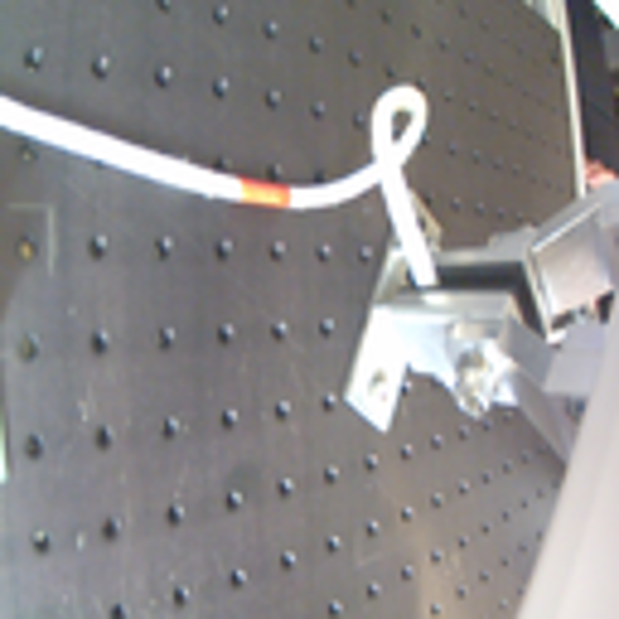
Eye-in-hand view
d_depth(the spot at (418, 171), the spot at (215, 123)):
7.0 cm
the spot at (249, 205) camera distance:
20.2 cm
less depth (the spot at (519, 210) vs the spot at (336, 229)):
the spot at (336, 229)
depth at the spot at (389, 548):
24.4 cm
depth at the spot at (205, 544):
18.6 cm
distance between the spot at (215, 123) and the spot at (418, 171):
11.9 cm
